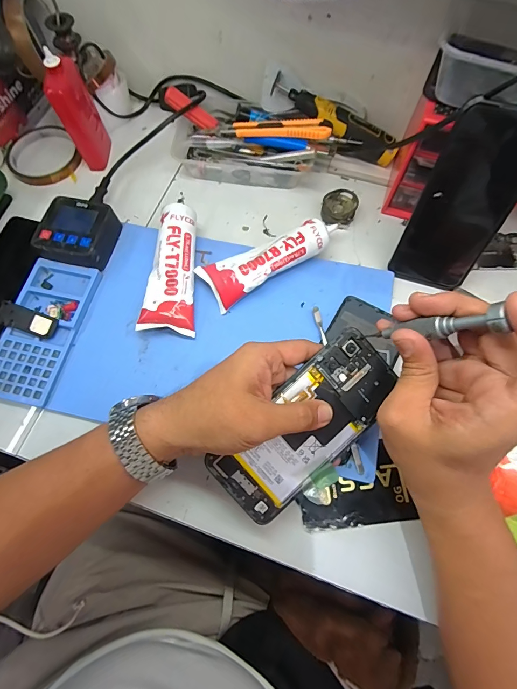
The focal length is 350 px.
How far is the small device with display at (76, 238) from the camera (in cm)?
37.6
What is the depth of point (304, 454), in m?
0.276
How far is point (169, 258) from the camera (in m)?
0.344
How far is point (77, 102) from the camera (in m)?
0.381
